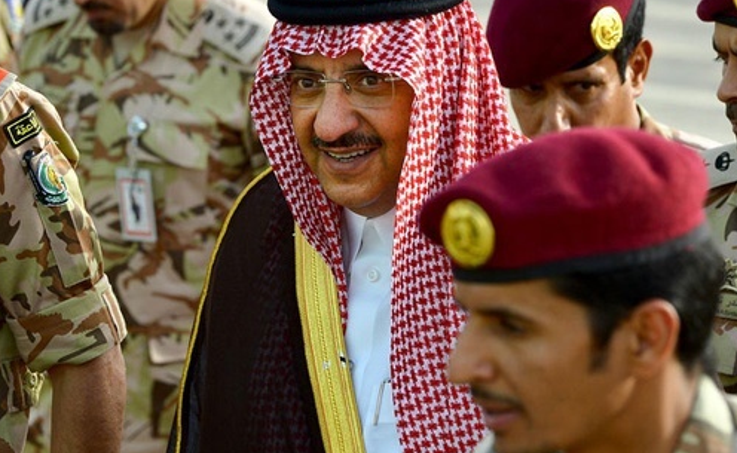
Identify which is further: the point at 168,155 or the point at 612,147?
the point at 168,155

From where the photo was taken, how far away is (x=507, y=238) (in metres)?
4.30

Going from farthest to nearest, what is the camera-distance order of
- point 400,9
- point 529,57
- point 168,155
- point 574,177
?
point 168,155 → point 529,57 → point 400,9 → point 574,177

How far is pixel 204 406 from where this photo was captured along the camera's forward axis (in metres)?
6.87

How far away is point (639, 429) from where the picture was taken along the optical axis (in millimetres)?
4391

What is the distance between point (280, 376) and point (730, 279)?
4.50 feet

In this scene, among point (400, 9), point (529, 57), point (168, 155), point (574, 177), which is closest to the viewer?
point (574, 177)

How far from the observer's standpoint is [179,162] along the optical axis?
11.2 m

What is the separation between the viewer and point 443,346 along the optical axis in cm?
621

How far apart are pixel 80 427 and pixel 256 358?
0.44 m

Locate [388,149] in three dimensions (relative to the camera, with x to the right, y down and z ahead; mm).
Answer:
(35, -136, 6381)

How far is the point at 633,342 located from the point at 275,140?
2534mm

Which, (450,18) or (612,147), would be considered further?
(450,18)

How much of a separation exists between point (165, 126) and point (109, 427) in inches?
173

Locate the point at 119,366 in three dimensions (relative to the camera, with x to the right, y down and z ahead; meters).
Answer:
(-0.48, 0.27, 7.04)

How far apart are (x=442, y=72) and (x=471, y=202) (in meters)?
2.00

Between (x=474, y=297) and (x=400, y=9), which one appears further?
(x=400, y=9)

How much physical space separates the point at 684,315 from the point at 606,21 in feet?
14.9

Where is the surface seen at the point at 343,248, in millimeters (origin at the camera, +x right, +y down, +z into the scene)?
(-46, 42, 6773)

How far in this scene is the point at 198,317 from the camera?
703cm

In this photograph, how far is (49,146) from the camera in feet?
22.4

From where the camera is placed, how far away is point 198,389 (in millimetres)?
6990

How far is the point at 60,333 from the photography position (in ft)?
22.2
